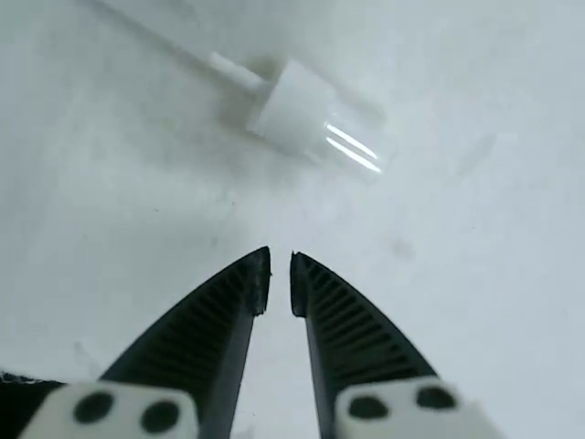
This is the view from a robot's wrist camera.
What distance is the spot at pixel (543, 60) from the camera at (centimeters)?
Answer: Estimated at 13.4 cm.
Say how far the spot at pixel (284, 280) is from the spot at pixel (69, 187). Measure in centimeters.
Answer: The distance is about 8.8 cm.
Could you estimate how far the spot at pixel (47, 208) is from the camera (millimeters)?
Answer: About 152 mm.
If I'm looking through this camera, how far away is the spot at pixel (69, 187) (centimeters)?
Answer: Somewhere near 14.9 cm.
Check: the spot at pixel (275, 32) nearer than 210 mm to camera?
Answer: yes
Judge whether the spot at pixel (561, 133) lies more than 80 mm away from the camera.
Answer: yes
